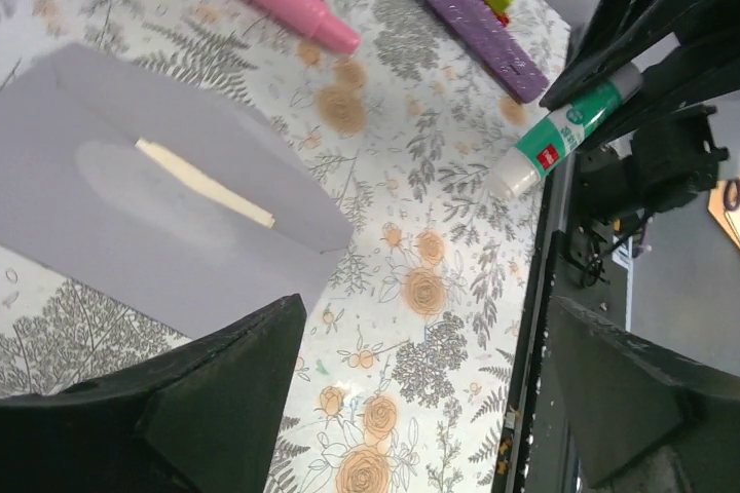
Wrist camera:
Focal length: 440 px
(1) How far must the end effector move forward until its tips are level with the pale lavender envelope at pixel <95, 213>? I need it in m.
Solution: About 0.104 meters
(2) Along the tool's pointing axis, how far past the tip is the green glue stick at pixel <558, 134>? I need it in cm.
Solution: About 7.5 centimeters
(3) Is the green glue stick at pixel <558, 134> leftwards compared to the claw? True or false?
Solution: False
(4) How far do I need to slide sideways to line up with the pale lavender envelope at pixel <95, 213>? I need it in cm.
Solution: Left 19.8 centimeters
